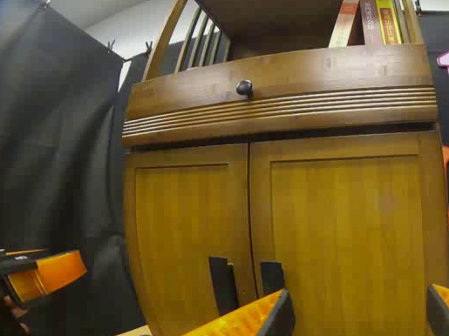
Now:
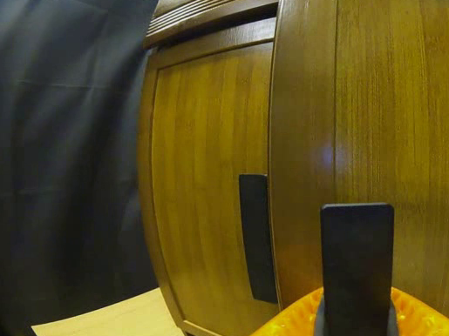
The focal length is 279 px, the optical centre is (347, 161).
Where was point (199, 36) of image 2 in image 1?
[167, 149]
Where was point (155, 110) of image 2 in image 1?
[139, 201]
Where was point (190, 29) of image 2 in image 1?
[160, 143]
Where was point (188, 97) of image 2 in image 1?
[165, 196]
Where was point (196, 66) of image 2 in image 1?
[168, 173]
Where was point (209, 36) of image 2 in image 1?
[175, 150]
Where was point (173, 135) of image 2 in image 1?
[156, 222]
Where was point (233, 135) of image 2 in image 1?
[199, 227]
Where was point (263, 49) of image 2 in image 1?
[217, 170]
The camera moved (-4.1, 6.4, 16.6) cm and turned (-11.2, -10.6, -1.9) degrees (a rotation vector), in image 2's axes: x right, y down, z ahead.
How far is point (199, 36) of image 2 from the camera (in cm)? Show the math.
In image 1: (167, 149)
Lens distortion: too large to triangulate
Depth by eye ≈ 29.6 cm
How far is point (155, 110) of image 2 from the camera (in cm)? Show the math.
In image 1: (139, 201)
Lens distortion: too large to triangulate
Depth by eye ≈ 30.7 cm
